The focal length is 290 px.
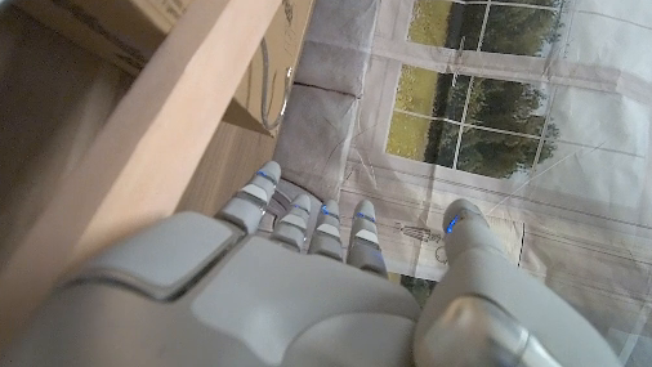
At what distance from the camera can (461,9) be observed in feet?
1.61

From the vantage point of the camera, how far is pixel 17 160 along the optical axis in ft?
0.42

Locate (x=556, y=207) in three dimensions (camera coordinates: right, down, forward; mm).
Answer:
(393, 39, 459)

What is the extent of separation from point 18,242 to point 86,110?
62 mm

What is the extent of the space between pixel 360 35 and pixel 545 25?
30.7 centimetres

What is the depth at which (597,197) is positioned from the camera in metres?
0.44

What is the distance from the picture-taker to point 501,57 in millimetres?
471

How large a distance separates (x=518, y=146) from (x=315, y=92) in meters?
0.37

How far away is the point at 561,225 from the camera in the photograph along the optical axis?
18.06 inches

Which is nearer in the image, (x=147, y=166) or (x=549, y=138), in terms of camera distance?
(x=147, y=166)

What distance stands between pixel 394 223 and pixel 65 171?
0.44 metres

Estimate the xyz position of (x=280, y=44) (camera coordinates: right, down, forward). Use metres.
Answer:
(-0.030, -0.088, 0.200)

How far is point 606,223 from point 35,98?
2.172 ft

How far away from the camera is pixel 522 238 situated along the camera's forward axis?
479mm

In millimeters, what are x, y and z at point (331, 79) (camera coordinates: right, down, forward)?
(13, -173, 519)

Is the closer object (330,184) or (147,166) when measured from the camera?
(147,166)

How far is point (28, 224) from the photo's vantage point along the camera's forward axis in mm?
139

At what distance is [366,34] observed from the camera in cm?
51.5

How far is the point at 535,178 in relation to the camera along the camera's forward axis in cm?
46.5

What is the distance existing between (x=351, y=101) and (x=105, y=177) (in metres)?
0.47

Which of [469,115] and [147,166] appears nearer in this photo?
[147,166]
